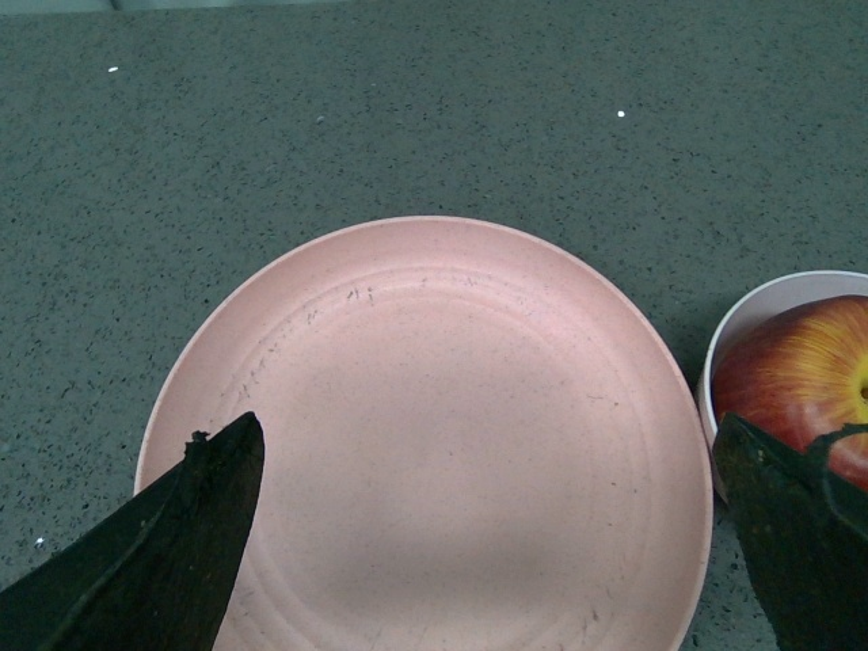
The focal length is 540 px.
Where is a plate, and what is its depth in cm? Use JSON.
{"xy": [486, 480], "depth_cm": 22.7}
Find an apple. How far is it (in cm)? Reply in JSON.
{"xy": [794, 376], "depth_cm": 17.7}
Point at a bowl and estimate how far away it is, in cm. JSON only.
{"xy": [784, 292], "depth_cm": 22.6}
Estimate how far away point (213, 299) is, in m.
0.281
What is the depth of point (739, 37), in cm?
36.2
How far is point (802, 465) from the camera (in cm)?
8.4
